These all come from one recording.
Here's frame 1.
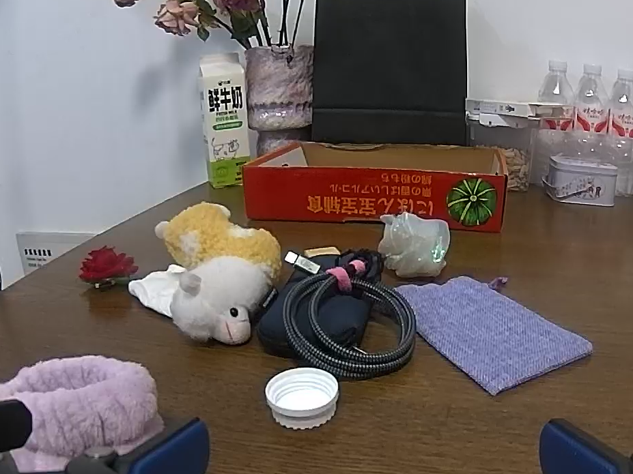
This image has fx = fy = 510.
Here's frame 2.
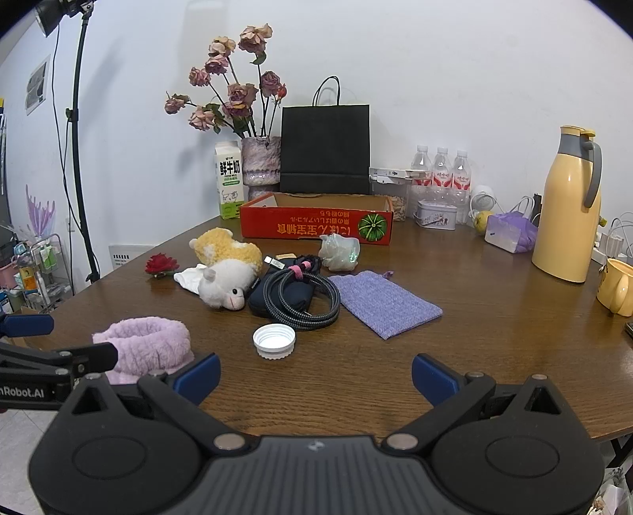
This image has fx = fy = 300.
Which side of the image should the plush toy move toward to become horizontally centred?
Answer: Right
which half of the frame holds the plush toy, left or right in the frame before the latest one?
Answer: Left
